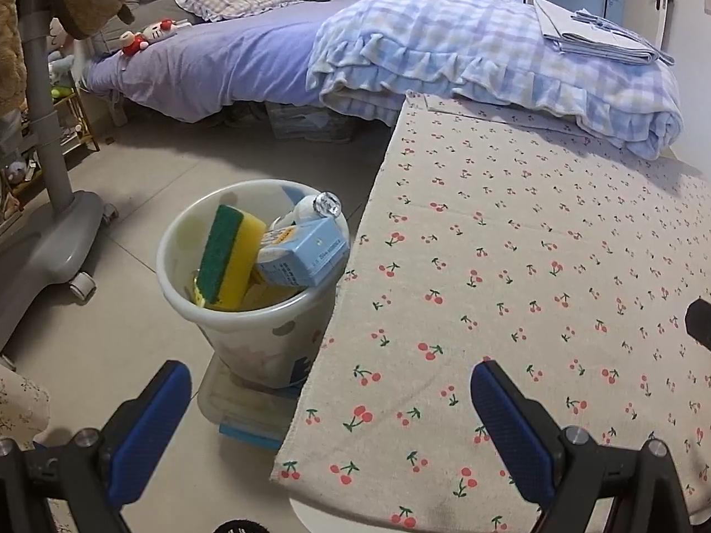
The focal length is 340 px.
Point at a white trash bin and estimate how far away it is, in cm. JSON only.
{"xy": [271, 345], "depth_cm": 29.9}
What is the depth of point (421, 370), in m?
0.21
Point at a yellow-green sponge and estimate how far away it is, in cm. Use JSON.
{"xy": [234, 237], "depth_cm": 28.1}
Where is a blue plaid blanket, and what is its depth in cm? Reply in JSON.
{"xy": [484, 49], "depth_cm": 42.6}
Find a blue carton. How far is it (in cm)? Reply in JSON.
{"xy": [302, 254], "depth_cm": 25.5}
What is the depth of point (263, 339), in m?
0.29
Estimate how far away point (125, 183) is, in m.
1.01
